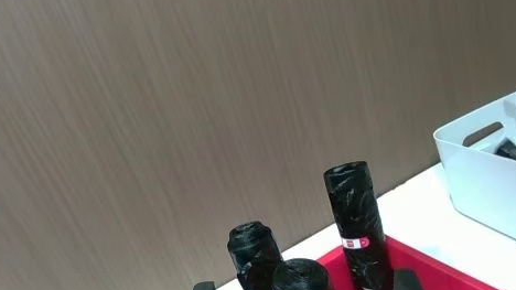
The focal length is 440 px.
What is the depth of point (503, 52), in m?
0.775
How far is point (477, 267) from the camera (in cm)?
49.3
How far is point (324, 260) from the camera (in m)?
0.468
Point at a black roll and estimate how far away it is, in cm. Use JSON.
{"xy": [347, 181], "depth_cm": 42.4}
